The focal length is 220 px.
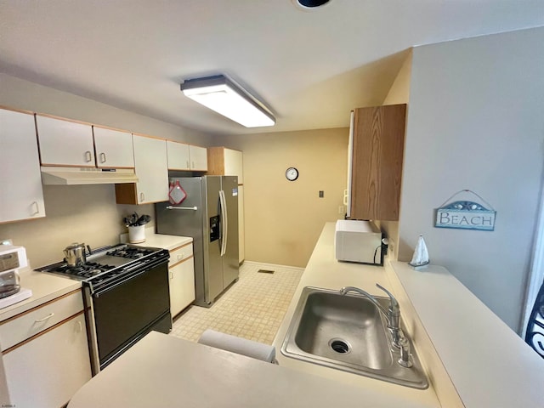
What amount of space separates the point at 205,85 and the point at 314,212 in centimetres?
264

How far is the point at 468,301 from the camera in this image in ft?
3.42

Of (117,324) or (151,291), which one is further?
(151,291)

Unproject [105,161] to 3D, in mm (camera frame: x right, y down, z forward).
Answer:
(-1511, -382, 1981)

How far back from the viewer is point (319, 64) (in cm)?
149

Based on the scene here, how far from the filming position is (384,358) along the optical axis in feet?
3.48

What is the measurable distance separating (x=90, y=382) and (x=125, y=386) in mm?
101

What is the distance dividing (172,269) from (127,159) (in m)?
1.26

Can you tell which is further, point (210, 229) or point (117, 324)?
point (210, 229)

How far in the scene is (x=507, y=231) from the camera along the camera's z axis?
1.28 metres

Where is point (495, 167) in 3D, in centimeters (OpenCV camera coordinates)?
(129, -21, 126)

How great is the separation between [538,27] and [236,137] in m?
3.53

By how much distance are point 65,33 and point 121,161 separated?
116 cm

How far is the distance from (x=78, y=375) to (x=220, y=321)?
1273 mm

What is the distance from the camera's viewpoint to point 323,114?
2.69m

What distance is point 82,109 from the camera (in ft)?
6.75

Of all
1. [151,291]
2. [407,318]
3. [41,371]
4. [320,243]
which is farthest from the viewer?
[320,243]

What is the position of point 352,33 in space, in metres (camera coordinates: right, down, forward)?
(0.43, -0.91, 1.17)

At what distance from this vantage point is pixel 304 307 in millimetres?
1315

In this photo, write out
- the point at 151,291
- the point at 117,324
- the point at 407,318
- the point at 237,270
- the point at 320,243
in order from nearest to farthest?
the point at 407,318 → the point at 117,324 → the point at 151,291 → the point at 320,243 → the point at 237,270

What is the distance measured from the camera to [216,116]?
271 centimetres

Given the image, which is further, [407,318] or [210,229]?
[210,229]

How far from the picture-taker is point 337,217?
143 inches
